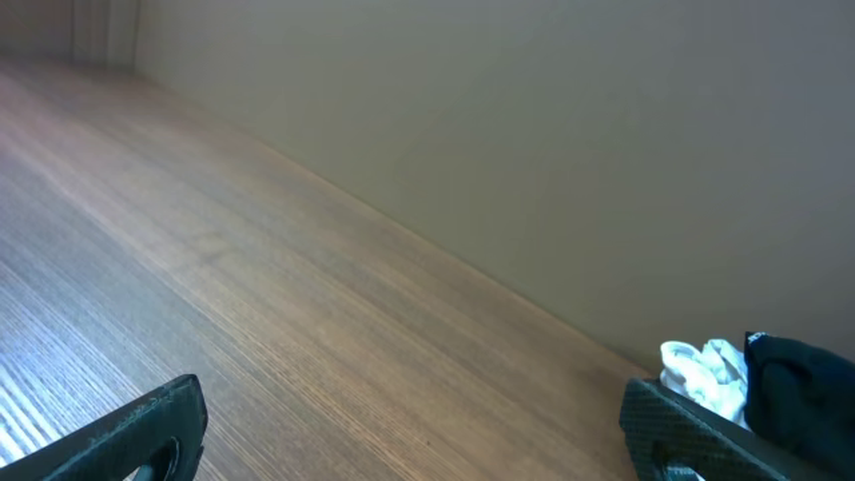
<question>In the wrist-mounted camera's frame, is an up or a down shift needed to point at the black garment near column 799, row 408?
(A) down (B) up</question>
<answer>A</answer>
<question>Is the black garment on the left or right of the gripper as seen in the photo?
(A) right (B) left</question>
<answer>A</answer>
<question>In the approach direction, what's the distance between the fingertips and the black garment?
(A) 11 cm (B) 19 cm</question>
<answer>B</answer>
